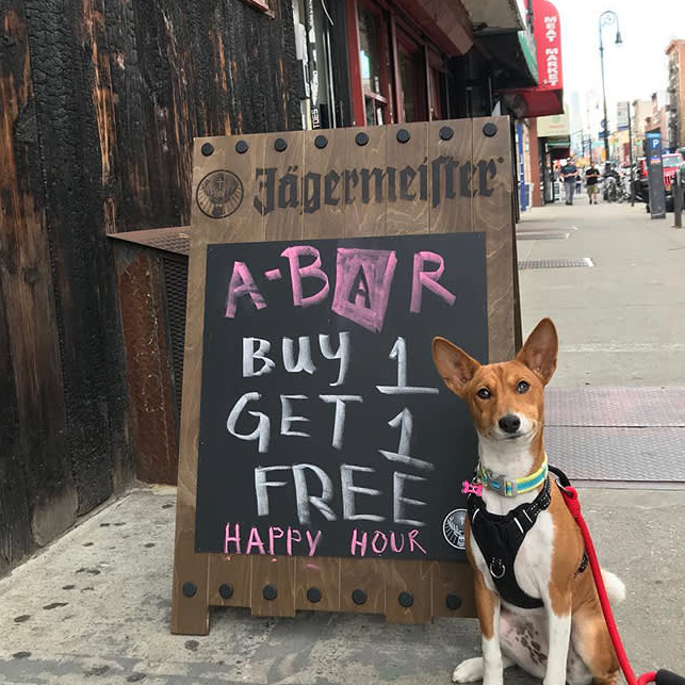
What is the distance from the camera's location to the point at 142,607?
3.24m

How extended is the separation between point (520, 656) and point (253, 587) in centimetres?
97

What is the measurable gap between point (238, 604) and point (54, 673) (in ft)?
2.11

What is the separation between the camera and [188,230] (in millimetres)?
4760

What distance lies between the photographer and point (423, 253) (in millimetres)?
2855

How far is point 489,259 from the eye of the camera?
2.79 meters

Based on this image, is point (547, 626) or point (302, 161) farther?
point (302, 161)

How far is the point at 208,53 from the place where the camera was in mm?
5252

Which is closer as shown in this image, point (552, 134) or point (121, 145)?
point (121, 145)

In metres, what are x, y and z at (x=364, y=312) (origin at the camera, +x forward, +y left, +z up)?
(2.89, -0.08, 0.10)

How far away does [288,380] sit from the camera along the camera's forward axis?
296 cm

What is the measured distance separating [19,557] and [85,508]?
0.52 metres

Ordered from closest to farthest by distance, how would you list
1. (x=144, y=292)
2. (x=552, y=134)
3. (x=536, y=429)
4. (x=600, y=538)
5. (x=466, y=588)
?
(x=536, y=429) < (x=466, y=588) < (x=600, y=538) < (x=144, y=292) < (x=552, y=134)

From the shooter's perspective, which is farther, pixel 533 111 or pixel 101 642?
pixel 533 111

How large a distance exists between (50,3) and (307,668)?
3.14 metres

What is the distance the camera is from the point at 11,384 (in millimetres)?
3522

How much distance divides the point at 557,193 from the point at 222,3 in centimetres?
6693

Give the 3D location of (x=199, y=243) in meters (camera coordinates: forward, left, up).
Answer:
(3.09, 0.53, 0.37)

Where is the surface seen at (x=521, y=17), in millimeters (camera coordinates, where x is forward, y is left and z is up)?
(11882, -2574, 4672)

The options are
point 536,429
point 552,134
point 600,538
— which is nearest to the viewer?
point 536,429

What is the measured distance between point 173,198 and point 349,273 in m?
2.29

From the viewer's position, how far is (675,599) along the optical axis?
308 cm

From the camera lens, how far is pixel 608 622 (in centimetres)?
246
